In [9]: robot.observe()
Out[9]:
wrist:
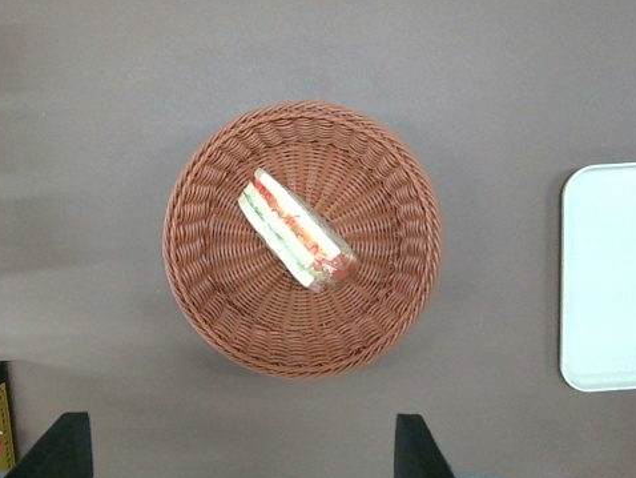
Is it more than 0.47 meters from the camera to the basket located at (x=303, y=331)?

yes

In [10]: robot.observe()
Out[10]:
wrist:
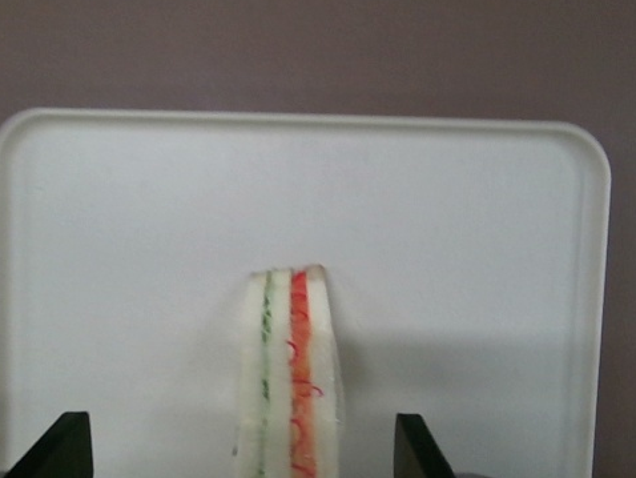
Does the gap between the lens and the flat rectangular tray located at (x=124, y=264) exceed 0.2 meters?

yes

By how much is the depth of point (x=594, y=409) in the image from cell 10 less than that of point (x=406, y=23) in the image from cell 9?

0.251 meters

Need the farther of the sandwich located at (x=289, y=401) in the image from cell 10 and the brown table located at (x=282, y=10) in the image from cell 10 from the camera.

the brown table

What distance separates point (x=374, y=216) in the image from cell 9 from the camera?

approx. 0.583 meters

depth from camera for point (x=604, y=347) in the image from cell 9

approx. 0.625 meters

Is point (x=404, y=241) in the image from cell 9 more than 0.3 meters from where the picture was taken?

yes

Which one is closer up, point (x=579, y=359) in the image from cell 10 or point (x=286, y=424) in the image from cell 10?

point (x=286, y=424) in the image from cell 10

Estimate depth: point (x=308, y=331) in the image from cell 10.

approx. 0.284 meters

